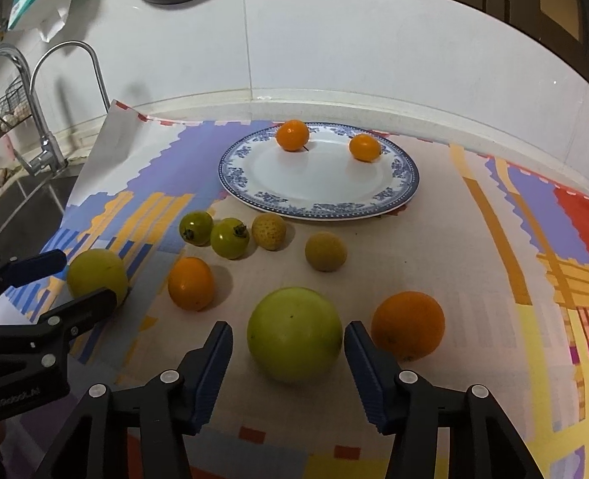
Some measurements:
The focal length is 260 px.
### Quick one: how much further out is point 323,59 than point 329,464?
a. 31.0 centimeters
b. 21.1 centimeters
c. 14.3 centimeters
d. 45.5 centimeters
b.

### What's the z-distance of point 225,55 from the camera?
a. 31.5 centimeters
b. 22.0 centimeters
a.

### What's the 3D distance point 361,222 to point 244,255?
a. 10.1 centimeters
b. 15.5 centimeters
a.

